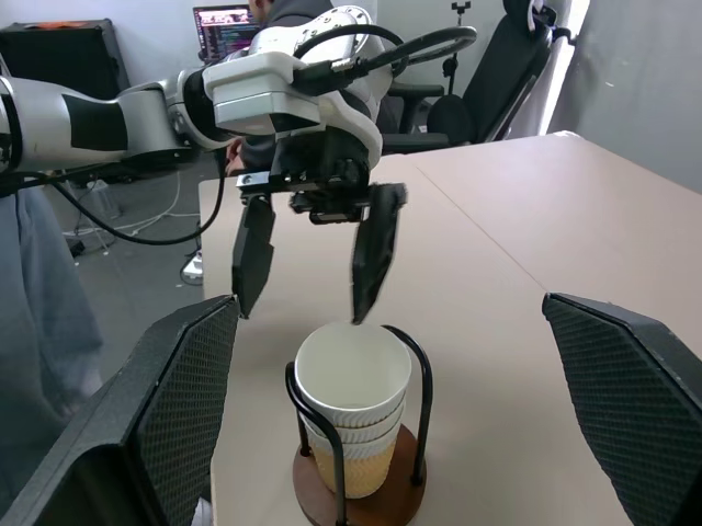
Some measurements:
which is nearer, the spot at pixel x=400, y=408 or the spot at pixel x=81, y=354
The spot at pixel x=400, y=408 sits closer.

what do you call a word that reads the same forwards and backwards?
a word like that is called a palindrome.

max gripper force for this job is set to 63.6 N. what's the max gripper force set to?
the max gripper force is set to 63.6 N.

Please report how much more distance separates the camera from the spot at pixel x=314, y=475 than from the spot at pixel x=273, y=100. [mm]
Something like 119 millimeters.

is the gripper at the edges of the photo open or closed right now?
it's open

Which one is closer to the lens, the spot at pixel x=201, y=446 or the spot at pixel x=57, y=381, in this image?
Should be the spot at pixel x=201, y=446.

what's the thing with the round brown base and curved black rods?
it's a holder with a stack of paper cups in it.

I'd like to know which is nearer the camera: the holder near x=375, y=511 or the spot at pixel x=652, y=501.
That's the spot at pixel x=652, y=501.

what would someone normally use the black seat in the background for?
sitting at a desk

